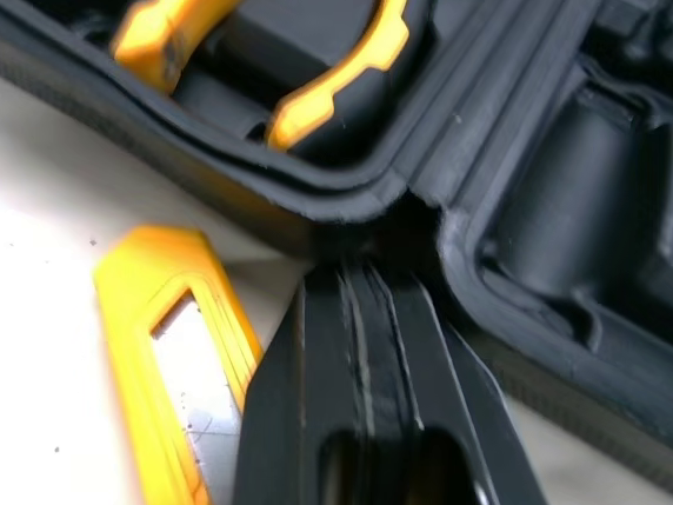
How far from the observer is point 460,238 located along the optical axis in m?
0.076

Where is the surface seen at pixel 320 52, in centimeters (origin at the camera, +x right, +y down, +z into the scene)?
(-0.3, -4.2, 9.6)

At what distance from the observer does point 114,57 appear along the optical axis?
0.089 meters

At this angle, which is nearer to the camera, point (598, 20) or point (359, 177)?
point (359, 177)

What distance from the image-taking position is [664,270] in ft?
0.262

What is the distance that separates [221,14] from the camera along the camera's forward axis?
0.333 feet

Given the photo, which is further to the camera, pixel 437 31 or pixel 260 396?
pixel 437 31

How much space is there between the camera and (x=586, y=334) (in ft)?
0.259

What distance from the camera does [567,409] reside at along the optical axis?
0.080m

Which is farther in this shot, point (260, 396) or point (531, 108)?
point (531, 108)

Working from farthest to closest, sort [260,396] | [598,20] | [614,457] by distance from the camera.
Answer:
[598,20] → [614,457] → [260,396]

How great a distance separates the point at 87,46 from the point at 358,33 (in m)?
0.053

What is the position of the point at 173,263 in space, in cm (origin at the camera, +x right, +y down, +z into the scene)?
(-3.1, 0.2, 8.6)

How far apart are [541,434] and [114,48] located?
11.3 cm

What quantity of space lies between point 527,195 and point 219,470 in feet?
0.252

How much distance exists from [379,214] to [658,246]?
5.2 cm

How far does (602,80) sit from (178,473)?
0.134 m

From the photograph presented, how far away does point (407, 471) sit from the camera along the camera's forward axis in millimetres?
57

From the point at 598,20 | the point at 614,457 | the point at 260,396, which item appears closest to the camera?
the point at 260,396

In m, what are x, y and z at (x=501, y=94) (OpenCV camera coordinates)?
(0.033, -0.032, 0.093)

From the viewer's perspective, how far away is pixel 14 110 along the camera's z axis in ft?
0.354

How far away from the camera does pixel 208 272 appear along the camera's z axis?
84 millimetres
